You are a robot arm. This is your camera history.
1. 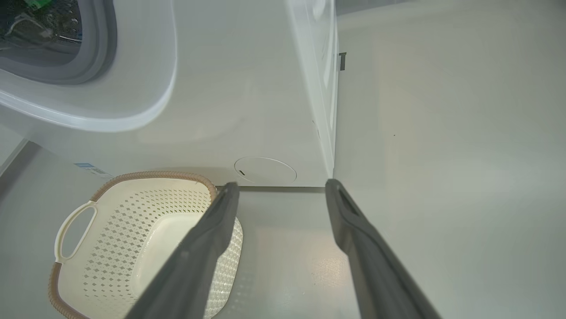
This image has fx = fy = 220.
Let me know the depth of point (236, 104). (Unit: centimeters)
24.0
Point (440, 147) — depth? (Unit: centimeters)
40.2
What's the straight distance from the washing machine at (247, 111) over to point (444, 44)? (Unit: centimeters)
60.8
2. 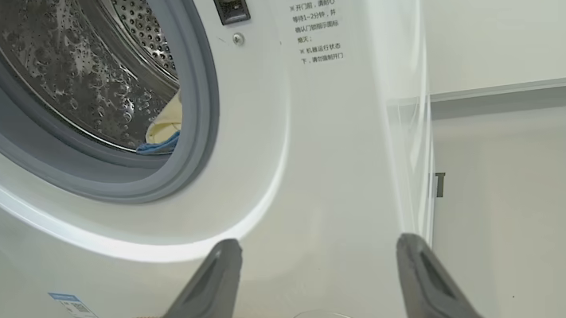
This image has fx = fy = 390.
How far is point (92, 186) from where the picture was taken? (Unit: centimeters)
45.8
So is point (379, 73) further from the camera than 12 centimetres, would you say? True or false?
true
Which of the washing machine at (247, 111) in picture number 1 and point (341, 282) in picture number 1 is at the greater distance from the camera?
point (341, 282) in picture number 1
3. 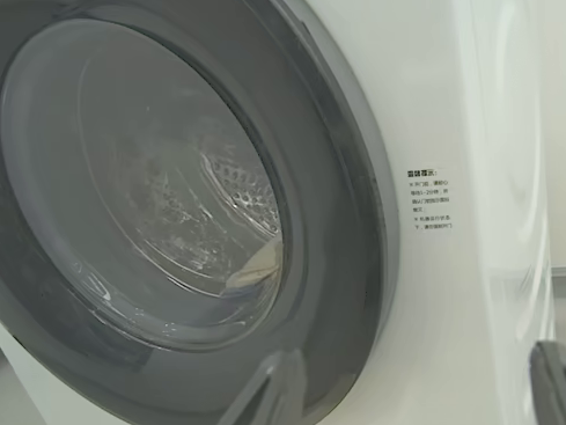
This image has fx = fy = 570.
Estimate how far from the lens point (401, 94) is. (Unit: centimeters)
38.7
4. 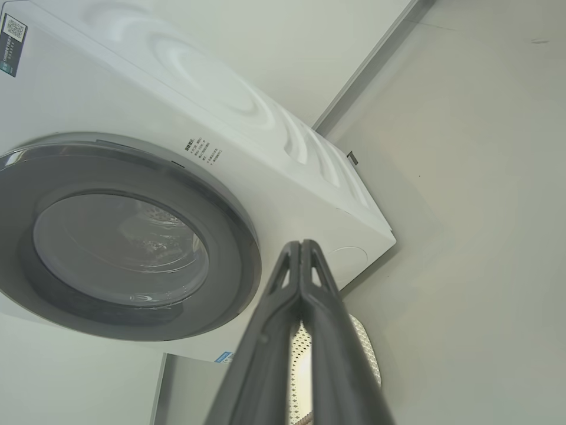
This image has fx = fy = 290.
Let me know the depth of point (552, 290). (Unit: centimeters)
36.3
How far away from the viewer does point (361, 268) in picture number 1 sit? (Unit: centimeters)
6.6
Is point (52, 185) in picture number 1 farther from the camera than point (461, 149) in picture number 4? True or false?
true
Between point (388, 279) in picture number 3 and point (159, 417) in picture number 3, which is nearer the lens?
point (388, 279) in picture number 3
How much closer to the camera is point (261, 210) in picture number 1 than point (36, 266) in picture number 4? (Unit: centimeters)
9.4
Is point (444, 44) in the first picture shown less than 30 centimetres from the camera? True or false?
false
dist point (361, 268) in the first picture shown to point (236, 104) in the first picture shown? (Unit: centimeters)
21.0
